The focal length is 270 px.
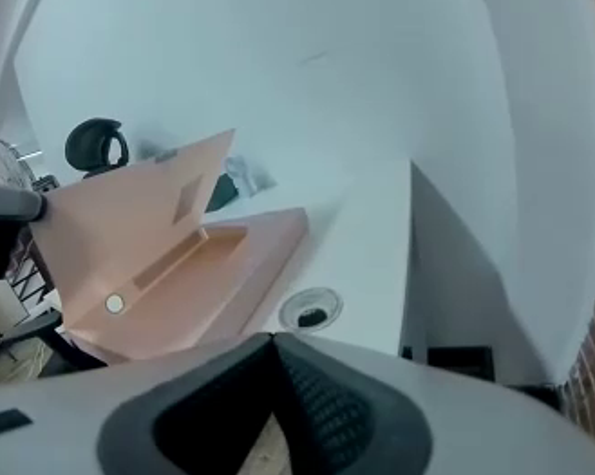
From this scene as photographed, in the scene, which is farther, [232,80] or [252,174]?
[252,174]

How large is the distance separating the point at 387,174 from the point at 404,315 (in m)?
0.40

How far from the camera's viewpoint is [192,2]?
57.3 cm

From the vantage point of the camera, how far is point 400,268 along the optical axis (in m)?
0.29

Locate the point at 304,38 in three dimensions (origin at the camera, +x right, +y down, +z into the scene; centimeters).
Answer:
(2.4, -47.5, 54.9)

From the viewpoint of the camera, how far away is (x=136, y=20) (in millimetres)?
656

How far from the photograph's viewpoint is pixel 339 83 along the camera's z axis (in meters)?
0.58

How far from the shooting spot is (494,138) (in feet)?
1.62

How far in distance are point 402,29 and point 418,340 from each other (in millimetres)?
893

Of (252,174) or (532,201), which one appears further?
(252,174)

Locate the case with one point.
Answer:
[188,266]

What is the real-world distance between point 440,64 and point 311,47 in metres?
0.30

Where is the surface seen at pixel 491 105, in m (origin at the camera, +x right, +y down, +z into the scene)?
(0.375, -0.236, 0.423)

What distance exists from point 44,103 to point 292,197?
66.27 inches

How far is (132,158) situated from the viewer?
99.0cm

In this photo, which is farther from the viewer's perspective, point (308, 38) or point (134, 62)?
point (134, 62)

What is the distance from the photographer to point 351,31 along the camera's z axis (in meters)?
0.51

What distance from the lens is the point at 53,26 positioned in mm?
793
